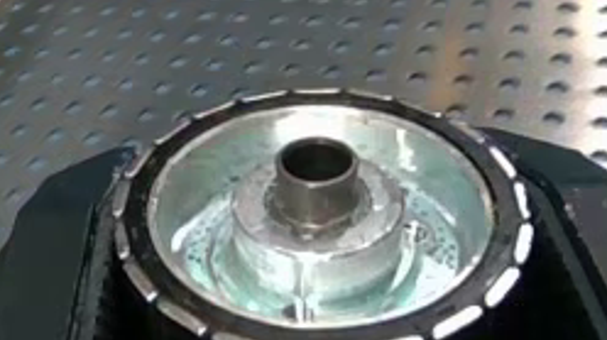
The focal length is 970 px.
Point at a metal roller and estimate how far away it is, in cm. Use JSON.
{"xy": [321, 245], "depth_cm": 7.6}
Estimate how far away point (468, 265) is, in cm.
7.6
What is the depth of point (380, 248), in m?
0.075
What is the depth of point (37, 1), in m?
0.419
